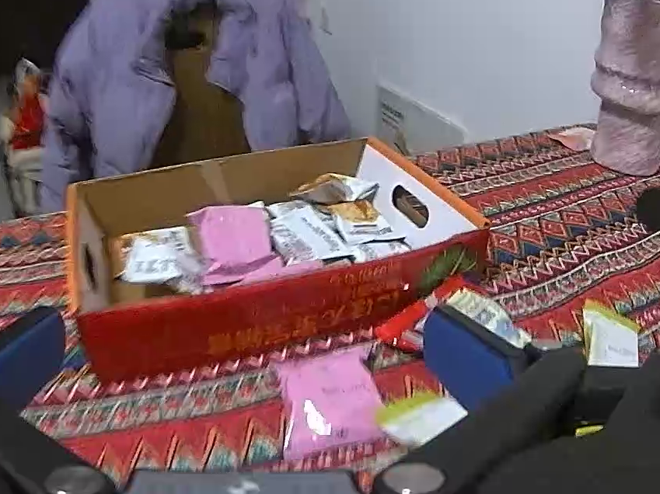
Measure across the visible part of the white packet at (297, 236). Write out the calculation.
Real size ≈ 6.1 cm
Opposite edges: (271, 240), (334, 231)
Size in pixels = √((334 − 271)² + (240 − 231)²) = 64 px
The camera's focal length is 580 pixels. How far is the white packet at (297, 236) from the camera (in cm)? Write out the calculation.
Depth = focal length × real size ÷ size in pixels = 580 × 6.1 ÷ 64 = 55.3 cm
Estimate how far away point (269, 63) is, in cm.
124.6
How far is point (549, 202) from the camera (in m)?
0.616
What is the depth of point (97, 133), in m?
1.266
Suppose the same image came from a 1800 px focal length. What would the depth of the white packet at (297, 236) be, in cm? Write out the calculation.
Depth = focal length × real size ÷ size in pixels = 1800 × 6.1 ÷ 64 = 171.6 cm
